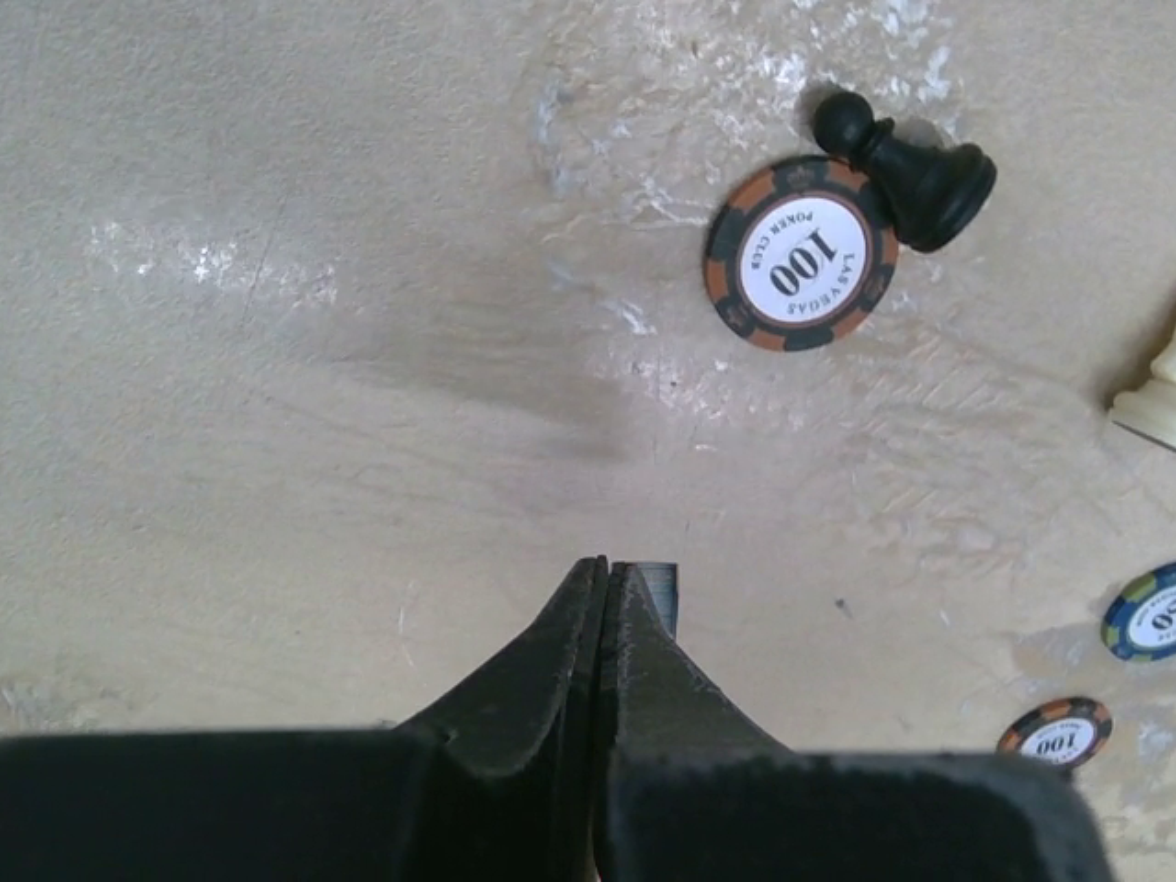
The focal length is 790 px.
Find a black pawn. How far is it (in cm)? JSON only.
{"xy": [934, 182], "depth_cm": 13.9}
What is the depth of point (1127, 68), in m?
0.150
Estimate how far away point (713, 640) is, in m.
0.215
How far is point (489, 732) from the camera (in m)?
0.073
